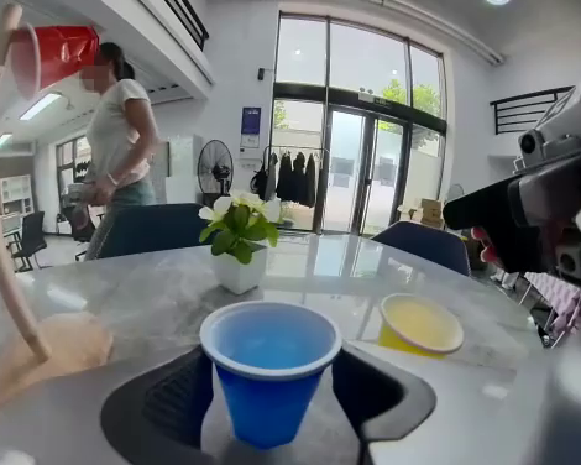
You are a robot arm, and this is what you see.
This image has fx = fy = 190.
What's the as-the-crow-flies distance from the spot at pixel (261, 262) to the spot at pixel (408, 183)? In feet, please. Answer in JSON. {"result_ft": 13.6}
camera to the spot at pixel (261, 262) distance pls
In feet, please. Answer in JSON. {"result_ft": 0.9}
What's the z-distance of the spot at pixel (370, 124) from the camera? In feet, please. Answer in JSON. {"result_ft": 10.4}
Estimate the true distance between the spot at pixel (415, 150) and the spot at pixel (425, 147). In feet, please. Answer in JSON. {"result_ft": 0.9}
I'd like the distance from the camera to the spot at pixel (268, 116). In feet, please. Answer in JSON. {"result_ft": 9.4}
Let me check the distance from the spot at pixel (370, 124) to the spot at pixel (351, 132). In feet, please. Answer in JSON. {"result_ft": 1.4}
At what distance from the camera does the spot at pixel (425, 147) appear? In feet, please. Answer in JSON. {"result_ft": 10.9}
